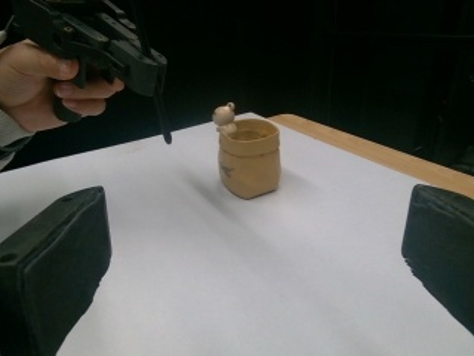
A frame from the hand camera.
**Does the tan cup near (249, 157) have a width larger than 3.2 centimetres?**
yes

**Camera distance of the tan cup near (249, 157) in centimeters?**
37

